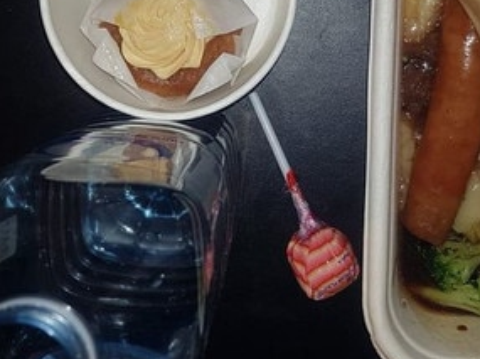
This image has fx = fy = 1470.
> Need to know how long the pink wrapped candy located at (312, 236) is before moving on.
3.4 inches.
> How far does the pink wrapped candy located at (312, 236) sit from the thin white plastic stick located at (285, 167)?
1.2 inches.
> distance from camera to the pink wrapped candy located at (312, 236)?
23.0 inches.
